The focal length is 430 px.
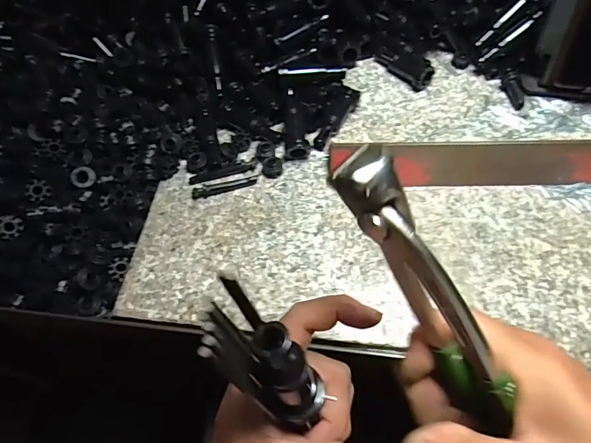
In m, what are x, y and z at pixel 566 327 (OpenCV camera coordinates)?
(0.190, 0.074, 0.298)

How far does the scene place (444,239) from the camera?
0.341m

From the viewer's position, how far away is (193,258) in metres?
0.344

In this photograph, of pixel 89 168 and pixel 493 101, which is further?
pixel 493 101

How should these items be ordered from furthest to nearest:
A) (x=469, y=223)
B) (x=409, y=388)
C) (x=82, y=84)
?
(x=82, y=84)
(x=469, y=223)
(x=409, y=388)

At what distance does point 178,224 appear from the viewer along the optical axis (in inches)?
14.25

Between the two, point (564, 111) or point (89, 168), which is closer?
point (89, 168)

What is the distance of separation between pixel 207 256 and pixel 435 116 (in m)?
0.255

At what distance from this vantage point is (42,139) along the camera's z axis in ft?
1.200

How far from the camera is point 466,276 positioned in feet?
1.058

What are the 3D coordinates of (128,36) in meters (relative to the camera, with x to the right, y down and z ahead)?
(-0.175, -0.194, 0.447)

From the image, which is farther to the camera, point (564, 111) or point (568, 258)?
point (564, 111)

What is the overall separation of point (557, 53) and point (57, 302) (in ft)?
1.598

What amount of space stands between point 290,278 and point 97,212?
0.179 m

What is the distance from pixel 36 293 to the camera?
34.2 cm

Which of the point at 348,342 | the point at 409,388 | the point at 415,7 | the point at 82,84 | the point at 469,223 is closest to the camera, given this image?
the point at 409,388

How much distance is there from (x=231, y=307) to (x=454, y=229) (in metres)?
0.188

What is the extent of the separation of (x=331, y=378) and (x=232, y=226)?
0.174 m

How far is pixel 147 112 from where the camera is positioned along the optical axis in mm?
405

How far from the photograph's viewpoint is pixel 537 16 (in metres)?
0.410

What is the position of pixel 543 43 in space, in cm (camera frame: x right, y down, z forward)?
(23.0, -16.5, 39.6)

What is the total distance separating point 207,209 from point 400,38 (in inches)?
11.07

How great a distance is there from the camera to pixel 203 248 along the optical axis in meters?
0.348
